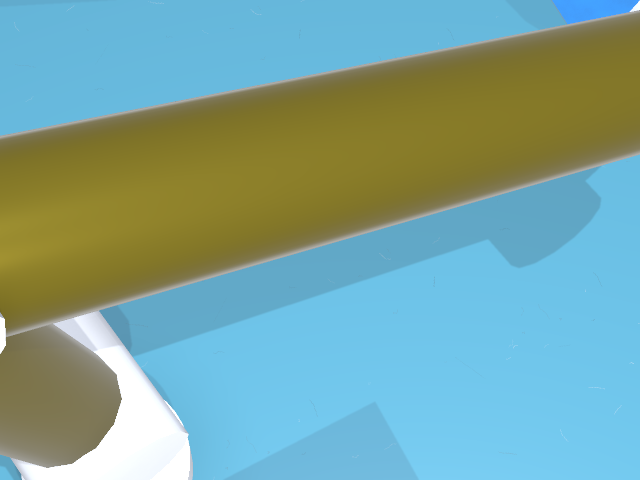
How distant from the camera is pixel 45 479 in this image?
42.6 cm

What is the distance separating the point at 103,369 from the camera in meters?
0.418

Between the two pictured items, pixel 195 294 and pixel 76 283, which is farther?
pixel 195 294

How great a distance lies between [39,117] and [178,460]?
233mm

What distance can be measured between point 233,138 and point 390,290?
1.150ft

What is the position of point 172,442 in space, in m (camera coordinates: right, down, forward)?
(-0.060, 0.083, 0.448)

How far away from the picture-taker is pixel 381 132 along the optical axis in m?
0.301

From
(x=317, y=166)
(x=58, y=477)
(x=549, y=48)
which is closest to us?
(x=317, y=166)

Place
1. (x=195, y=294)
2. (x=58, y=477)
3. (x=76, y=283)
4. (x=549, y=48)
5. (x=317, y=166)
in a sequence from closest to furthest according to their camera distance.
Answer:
1. (x=76, y=283)
2. (x=317, y=166)
3. (x=549, y=48)
4. (x=58, y=477)
5. (x=195, y=294)

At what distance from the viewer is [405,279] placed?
0.625 metres

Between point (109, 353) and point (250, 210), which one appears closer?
point (250, 210)

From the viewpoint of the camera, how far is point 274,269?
622mm

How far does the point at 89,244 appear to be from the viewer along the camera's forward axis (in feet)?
0.851

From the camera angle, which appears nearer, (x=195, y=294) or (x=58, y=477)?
(x=58, y=477)

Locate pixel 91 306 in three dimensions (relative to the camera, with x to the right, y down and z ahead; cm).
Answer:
(-5.7, 1.7, 27.3)

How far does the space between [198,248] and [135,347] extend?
335 mm

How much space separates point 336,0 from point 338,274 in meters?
0.187

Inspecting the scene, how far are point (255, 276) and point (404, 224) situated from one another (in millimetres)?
92

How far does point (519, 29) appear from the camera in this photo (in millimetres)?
696

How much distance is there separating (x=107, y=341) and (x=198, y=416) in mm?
148

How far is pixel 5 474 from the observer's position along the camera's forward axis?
22.41 inches

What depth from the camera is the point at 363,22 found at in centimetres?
69.1

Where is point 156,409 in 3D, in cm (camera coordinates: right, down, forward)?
(-6.6, 6.8, 44.1)
